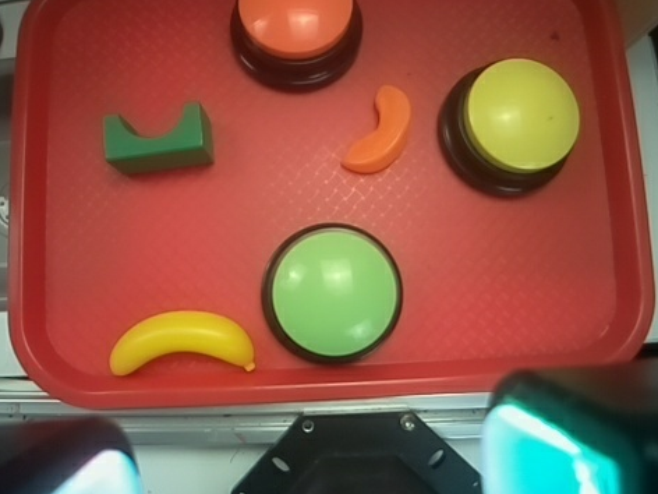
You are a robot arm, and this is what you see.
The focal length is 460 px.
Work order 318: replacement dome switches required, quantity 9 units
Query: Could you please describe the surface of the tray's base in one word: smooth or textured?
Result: Textured
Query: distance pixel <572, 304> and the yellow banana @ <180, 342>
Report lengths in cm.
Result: 24.6
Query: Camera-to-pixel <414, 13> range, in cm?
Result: 31.6
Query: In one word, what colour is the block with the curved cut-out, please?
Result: Green
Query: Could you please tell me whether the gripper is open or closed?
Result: The gripper is open.
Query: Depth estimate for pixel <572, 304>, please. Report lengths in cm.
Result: 29.4
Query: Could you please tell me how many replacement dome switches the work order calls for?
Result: The work order calls for 9 units.
